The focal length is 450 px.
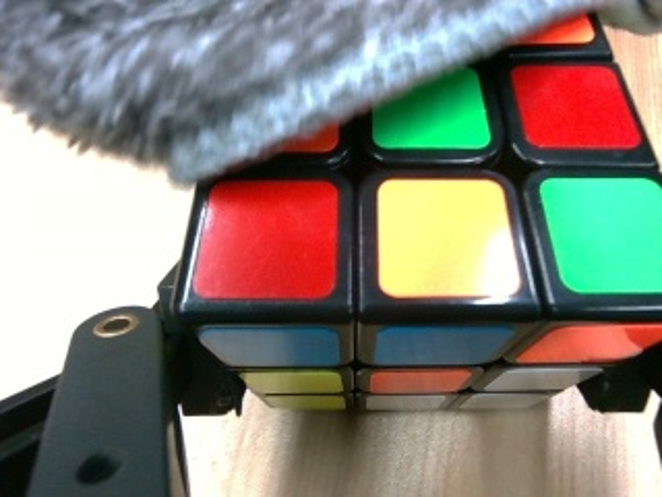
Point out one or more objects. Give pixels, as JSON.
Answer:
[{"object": "cloth", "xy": [243, 71]}]

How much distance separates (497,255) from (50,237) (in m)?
0.12

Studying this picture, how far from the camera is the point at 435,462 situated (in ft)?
0.30

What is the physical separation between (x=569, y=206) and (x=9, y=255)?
135mm

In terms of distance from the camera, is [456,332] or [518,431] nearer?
[456,332]

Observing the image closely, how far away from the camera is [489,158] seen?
0.05m

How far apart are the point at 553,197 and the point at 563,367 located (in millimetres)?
24

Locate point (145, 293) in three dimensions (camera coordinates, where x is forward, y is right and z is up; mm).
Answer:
(116, -46, -11)

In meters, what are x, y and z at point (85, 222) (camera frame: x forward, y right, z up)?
(0.127, -0.066, 0.007)

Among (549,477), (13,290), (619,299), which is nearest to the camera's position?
(619,299)

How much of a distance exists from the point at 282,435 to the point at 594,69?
88 mm

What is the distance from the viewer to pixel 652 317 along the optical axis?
4.0 cm

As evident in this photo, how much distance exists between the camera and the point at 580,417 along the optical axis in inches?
3.64

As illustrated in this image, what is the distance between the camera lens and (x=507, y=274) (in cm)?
4.2

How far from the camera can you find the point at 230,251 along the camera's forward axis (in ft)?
0.15

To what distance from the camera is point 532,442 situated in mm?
91

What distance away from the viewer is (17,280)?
12.1 cm
